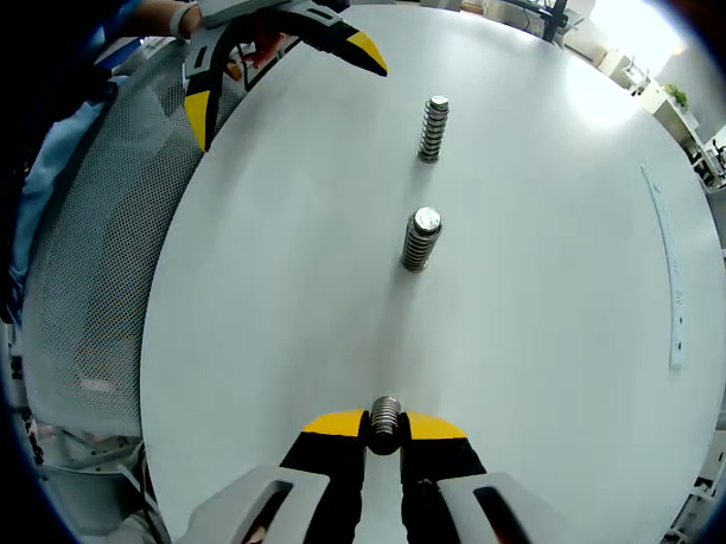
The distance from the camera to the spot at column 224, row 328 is 16 cm.
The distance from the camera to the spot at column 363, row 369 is 15 cm.
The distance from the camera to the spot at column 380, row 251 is 16 cm.
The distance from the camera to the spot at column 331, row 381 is 14 cm.
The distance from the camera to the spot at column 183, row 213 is 19 cm.
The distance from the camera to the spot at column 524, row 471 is 11 cm.
